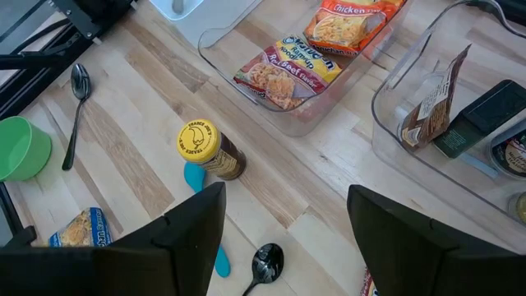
- Is the gripper's horizontal pixel coordinate smaller or larger than the seasoning jar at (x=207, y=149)'s, when x is measured from the left edge of the camera image?
= larger
- To bring the seasoning jar within the gripper's grasp, should the gripper travel toward the camera image's right side?
= no
- A scanner reads this picture one horizontal line at a time, beginning with the top line. Which of the seasoning jar or the blue spoon at (x=223, y=264) does it reach first?
= the seasoning jar
